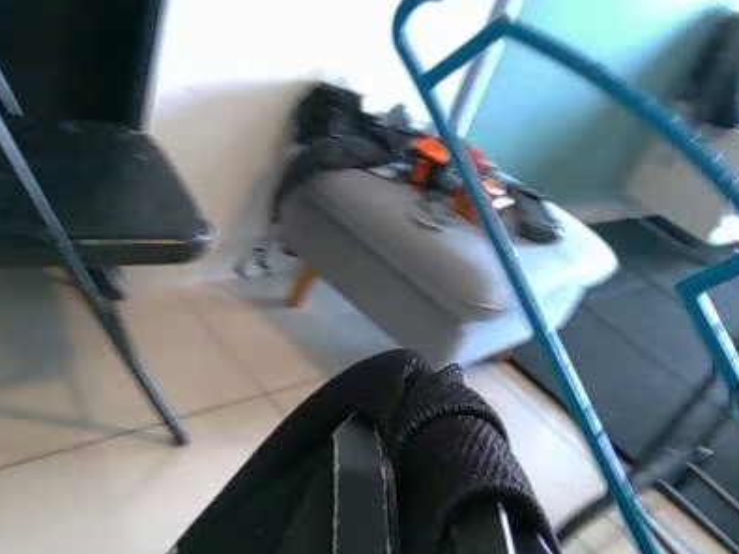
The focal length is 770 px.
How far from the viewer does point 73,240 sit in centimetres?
91.8

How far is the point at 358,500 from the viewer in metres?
0.079

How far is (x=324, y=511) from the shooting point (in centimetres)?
7.7

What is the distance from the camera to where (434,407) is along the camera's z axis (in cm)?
10.4

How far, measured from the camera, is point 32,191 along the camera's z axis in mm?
844

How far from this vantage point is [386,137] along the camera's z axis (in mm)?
1460

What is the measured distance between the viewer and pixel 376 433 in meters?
0.098
